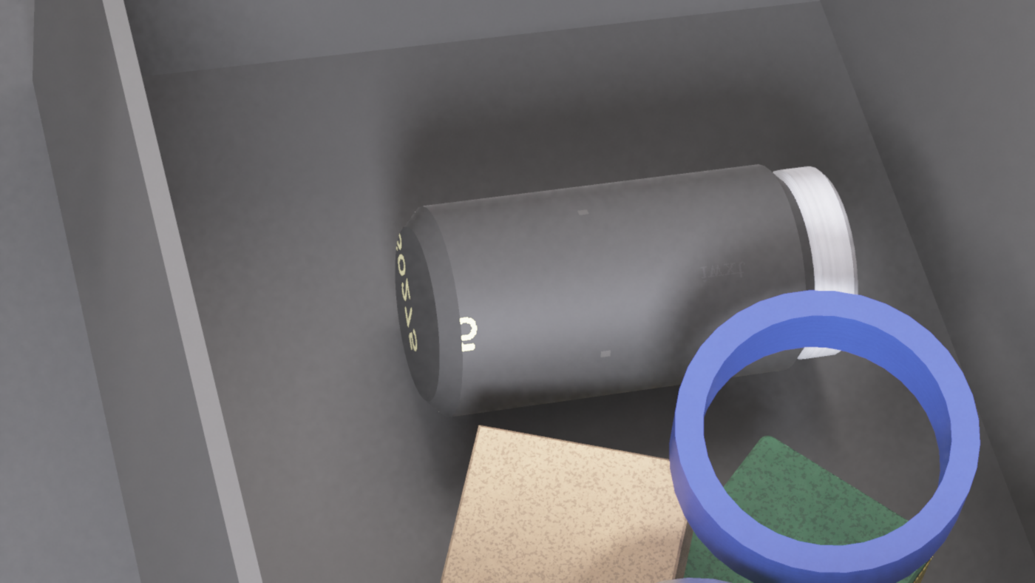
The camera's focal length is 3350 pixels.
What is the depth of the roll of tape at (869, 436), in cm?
101.9
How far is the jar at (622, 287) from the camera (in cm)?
111.2
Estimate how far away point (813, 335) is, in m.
1.049
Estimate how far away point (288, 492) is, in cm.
109.4
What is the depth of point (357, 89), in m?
1.196
